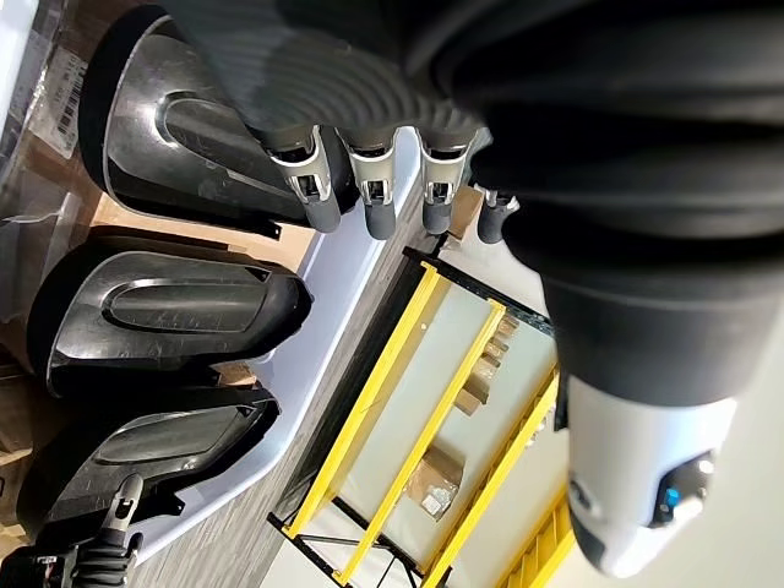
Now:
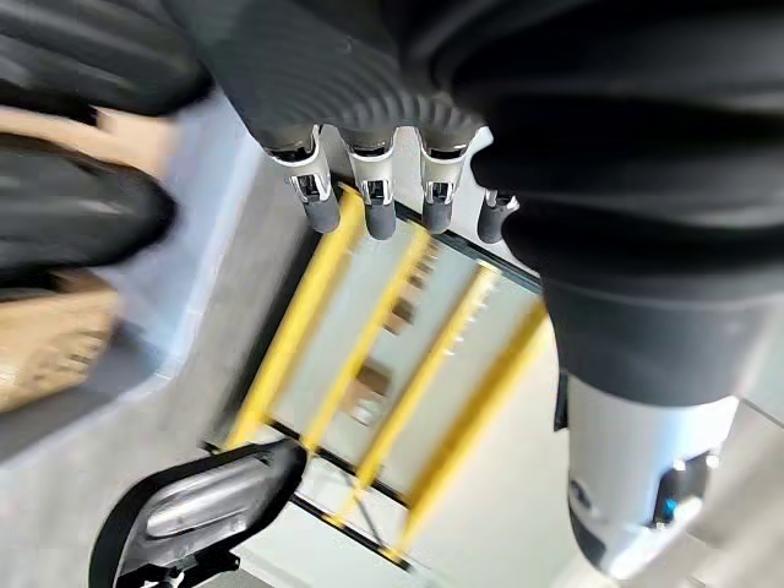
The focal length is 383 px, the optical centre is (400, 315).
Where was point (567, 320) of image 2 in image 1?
on the gripper
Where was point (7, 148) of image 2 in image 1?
[197, 255]
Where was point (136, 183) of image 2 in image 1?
[283, 279]
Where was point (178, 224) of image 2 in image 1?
[308, 317]
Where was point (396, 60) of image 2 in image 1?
on the gripper
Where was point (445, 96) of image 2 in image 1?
on the gripper
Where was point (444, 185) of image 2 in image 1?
on the gripper
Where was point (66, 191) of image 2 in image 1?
[230, 289]
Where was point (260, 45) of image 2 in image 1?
on the gripper
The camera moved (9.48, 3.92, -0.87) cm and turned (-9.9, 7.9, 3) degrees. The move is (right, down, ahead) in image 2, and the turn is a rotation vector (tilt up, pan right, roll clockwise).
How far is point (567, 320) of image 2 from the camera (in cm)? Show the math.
Same point in image 1: it moves with the camera, so can't triangulate
Depth by eye: about 6.5 cm
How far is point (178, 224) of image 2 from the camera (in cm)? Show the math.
Same point in image 1: (308, 317)
Lens distortion: small
Corrected for the turn = (308, 317) rotated by (9.9, -7.9, -3) degrees = (247, 255)
Parallax in x = 247 - 178 = 69 px
Pixels from centre = 247 - 400 = -153 px
Depth = (focal length * move right - pixels from centre * move ahead) / parallax = (383 * 9.48 - (-153) * (-0.87)) / 69 = (3630.84 - 133.11) / 69 = 3497.73 / 69 = 50.7 cm
